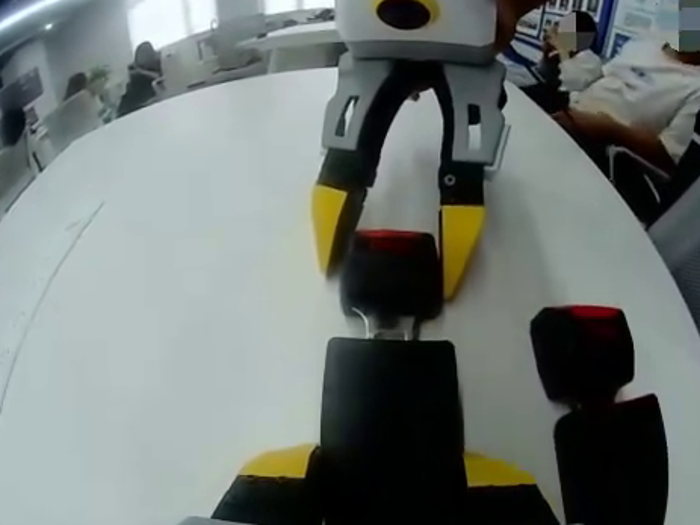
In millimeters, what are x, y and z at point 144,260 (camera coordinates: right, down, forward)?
(-159, -6, 211)

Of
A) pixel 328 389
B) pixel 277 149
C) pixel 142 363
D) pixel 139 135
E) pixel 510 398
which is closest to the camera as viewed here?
pixel 328 389

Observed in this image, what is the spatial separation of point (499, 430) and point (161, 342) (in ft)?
0.616

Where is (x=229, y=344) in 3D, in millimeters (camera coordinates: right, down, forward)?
(-66, 42, 160)

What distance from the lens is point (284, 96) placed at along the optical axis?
0.454 meters

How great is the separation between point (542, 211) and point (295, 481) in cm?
25.7

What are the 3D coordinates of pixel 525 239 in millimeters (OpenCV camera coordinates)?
(125, -19, 206)

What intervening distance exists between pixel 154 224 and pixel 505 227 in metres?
0.284

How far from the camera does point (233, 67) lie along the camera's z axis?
9.655ft

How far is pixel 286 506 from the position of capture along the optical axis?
0.216 ft

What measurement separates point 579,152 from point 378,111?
32.3 centimetres

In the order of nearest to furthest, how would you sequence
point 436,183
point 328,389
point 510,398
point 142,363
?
point 328,389, point 510,398, point 142,363, point 436,183

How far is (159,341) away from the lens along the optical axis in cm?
16.3

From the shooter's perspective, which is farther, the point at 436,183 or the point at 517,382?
the point at 436,183

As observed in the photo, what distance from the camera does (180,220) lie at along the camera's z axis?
241mm

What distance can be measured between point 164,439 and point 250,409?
0.052 meters

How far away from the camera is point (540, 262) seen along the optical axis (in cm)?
19.0

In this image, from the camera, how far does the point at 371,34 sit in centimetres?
13.9

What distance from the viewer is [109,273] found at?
0.206 metres

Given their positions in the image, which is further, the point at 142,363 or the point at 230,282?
the point at 230,282

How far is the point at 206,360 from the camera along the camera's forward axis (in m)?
0.153

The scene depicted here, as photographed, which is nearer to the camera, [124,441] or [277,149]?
[124,441]

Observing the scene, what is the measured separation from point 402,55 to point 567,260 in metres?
0.175
